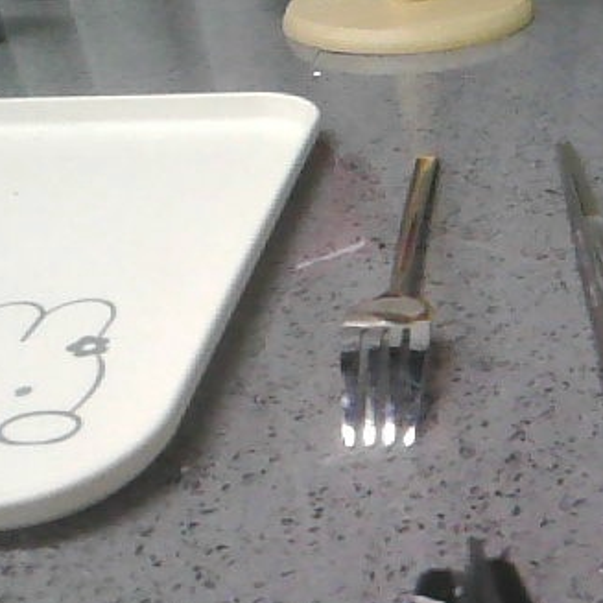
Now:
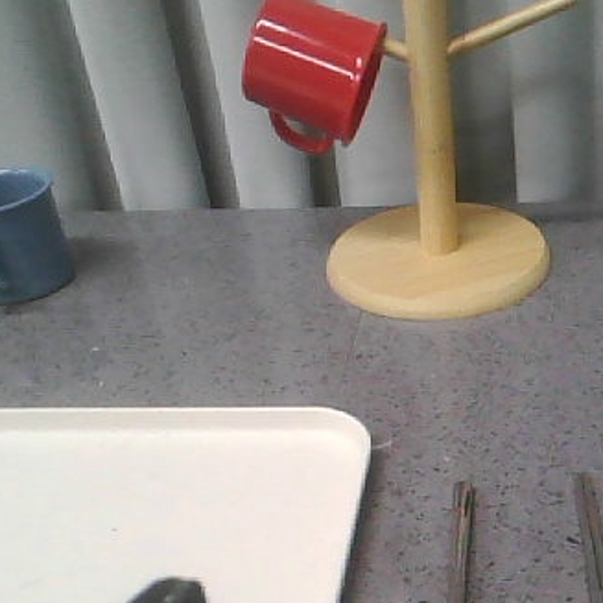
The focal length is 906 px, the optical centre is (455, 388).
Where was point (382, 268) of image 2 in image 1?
[344, 11]
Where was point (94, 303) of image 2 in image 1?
[23, 54]
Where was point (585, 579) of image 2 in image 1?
[566, 215]
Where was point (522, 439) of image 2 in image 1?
[497, 127]
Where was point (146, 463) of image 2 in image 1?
[61, 149]
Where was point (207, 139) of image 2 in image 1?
out of view
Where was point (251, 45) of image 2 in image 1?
out of view
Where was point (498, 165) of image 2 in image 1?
out of view
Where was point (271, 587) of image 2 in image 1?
[195, 229]
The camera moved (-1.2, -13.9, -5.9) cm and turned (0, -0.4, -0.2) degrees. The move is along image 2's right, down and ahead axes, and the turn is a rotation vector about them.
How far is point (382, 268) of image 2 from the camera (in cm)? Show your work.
In image 1: (344, 11)
Lens distortion: small
Corrected for the turn = (344, 11) rotated by (0, 0.4, 0.2) degrees = (352, 11)
Parallax in y = 11 - 268 = -257 px
Pixels from centre = 11 - 388 = -377 px
Depth = (focal length * move down - pixels from centre * move ahead) / parallax = (906 * (-13.9) - (-377) * (-5.9)) / (-257) = (-12593.4 - 2224.3) / (-257) = -14817.7 / (-257) = 57.7 cm
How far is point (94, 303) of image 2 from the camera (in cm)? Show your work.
In image 1: (23, 54)
Lens distortion: small
Corrected for the turn = (23, 54) rotated by (0, 0.4, 0.2) degrees = (32, 54)
Parallax in y = 54 - 303 = -249 px
Pixels from centre = 54 - 388 = -334 px
Depth = (focal length * move down - pixels from centre * move ahead) / parallax = (906 * (-13.9) - (-334) * (-5.9)) / (-249) = (-12593.4 - 1970.6) / (-249) = -14564 / (-249) = 58.5 cm
